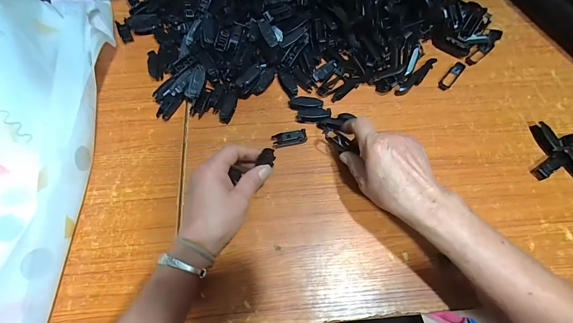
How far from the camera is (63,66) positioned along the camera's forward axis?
0.406 m

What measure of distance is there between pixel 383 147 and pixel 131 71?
1.310ft

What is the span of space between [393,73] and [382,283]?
29.5 cm

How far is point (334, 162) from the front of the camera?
40.7cm

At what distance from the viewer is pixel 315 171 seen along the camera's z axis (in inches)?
15.89

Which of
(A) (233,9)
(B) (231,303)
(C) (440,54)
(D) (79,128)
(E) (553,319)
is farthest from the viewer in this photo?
(C) (440,54)

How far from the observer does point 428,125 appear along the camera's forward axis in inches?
17.30

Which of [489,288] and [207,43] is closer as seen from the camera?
[489,288]

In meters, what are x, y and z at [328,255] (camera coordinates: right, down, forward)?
(0.051, 0.116, 0.359)

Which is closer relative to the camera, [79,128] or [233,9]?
[79,128]

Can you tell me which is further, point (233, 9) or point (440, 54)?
point (440, 54)

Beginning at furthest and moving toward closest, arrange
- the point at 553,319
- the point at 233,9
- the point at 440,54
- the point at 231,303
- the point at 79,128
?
the point at 440,54
the point at 233,9
the point at 79,128
the point at 231,303
the point at 553,319

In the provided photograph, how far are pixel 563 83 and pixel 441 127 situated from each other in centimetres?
22.0

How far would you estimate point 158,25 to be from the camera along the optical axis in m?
0.480

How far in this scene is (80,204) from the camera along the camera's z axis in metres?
0.370

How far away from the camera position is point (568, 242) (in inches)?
14.42

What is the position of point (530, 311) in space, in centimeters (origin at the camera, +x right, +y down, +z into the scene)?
(21.1, 12.9, 25.2)

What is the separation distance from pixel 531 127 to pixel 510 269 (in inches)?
10.66

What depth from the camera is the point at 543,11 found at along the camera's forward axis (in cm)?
49.0

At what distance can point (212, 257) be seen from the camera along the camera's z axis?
29.3cm

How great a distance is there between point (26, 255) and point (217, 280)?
0.199 metres

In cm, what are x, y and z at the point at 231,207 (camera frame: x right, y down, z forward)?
(-5.8, 4.8, 30.6)

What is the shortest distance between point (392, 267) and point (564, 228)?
0.233 meters
